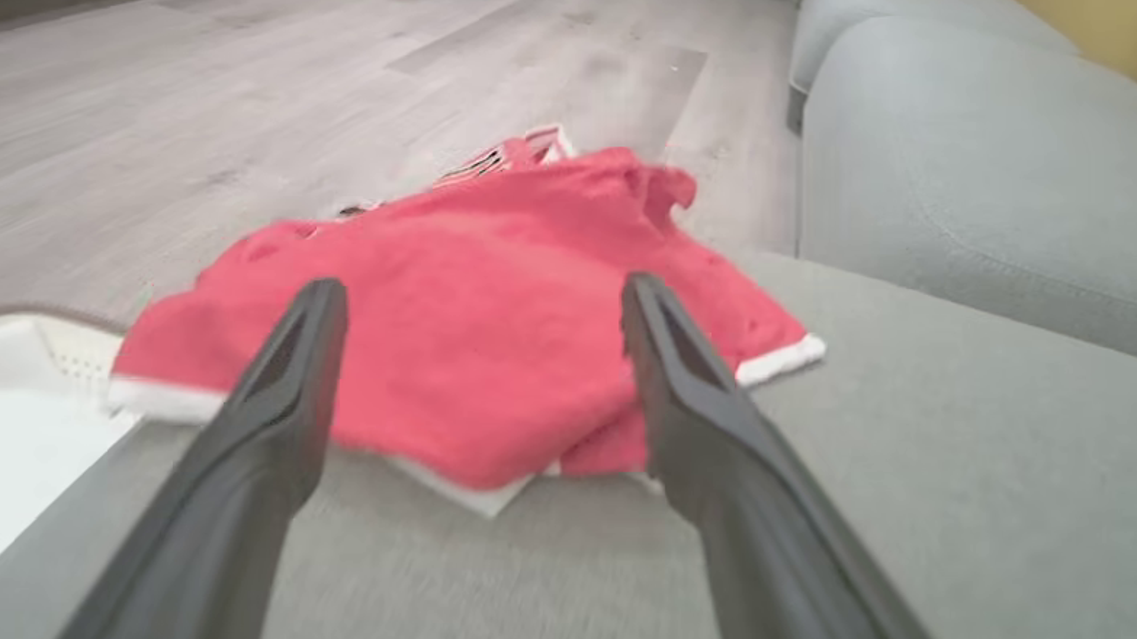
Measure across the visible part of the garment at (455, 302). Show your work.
Actual span ~ 13.4 cm
Edges: (437, 184), (485, 488)
Span in pixels = sqrt((485 - 437)**2 + (488 - 184)**2) = 308 px
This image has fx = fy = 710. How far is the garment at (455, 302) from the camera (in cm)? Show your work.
Depth = focal length * actual span / span in pixels = 710 * 13.4 / 308 = 30.9 cm
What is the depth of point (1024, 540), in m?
0.278
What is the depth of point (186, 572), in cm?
6.1
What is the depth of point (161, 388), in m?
0.307
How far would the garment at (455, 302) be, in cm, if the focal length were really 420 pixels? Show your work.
Depth = focal length * actual span / span in pixels = 420 * 13.4 / 308 = 18.3 cm
